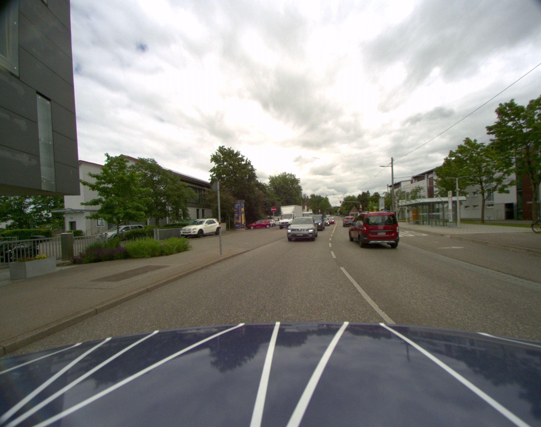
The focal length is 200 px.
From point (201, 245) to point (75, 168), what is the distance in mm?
7418

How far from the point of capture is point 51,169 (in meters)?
7.34

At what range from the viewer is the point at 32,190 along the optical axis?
21.6 feet

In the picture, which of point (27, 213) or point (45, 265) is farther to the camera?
point (27, 213)

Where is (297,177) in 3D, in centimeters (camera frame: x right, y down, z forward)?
(936, -1224, 6901)

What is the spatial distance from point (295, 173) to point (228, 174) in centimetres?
4460

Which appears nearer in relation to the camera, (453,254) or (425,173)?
(453,254)

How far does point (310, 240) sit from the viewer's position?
1407 cm

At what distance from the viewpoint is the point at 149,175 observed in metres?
20.0

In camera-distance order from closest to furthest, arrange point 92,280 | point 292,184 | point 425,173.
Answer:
point 92,280 → point 425,173 → point 292,184

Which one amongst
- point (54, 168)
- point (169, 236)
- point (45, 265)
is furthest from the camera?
point (169, 236)

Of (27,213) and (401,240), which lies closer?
(401,240)

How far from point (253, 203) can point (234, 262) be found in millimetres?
28465

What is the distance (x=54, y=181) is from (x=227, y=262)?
6591 millimetres

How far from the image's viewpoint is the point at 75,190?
8238 millimetres

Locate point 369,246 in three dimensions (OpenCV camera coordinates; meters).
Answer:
(4.37, 1.46, 8.71)

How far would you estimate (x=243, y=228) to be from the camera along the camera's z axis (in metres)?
27.6

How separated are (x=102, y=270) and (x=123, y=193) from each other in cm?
533

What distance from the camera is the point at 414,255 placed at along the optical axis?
8.16 m

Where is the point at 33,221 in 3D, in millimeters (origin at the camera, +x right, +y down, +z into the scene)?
(-43822, 1470, 39443)

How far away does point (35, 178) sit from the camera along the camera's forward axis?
6.74m

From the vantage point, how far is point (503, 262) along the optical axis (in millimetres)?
6251

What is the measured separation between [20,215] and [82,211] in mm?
26087
